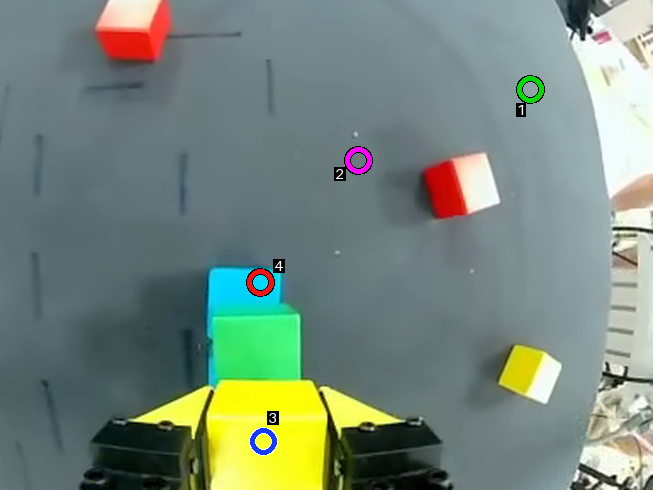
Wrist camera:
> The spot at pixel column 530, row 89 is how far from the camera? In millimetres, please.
Roughly 249 mm.
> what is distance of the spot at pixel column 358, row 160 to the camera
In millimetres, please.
Roughly 195 mm.
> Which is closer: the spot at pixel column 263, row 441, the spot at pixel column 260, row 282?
The spot at pixel column 263, row 441.
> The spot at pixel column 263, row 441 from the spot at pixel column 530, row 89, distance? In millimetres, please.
Roughly 315 mm.
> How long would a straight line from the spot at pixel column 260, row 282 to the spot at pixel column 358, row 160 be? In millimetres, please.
Roughly 92 mm.
